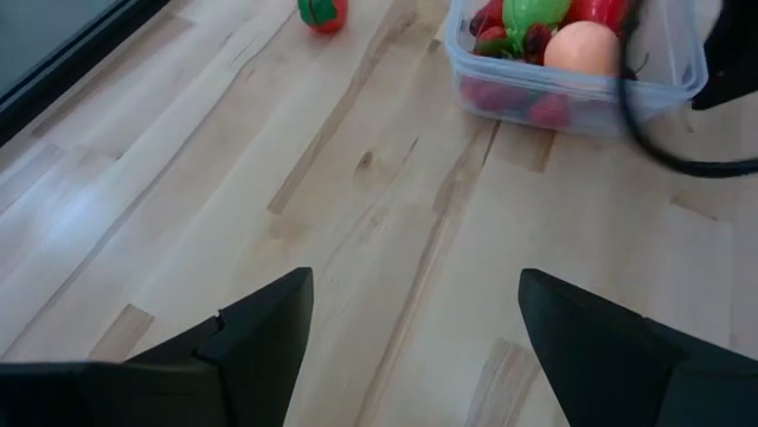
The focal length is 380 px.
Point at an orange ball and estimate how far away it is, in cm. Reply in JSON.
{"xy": [583, 48], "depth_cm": 26.8}
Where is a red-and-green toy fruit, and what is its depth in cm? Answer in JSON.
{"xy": [325, 21], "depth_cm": 35.0}
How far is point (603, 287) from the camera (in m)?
0.246
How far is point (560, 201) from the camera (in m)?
0.277
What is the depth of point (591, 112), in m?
0.272
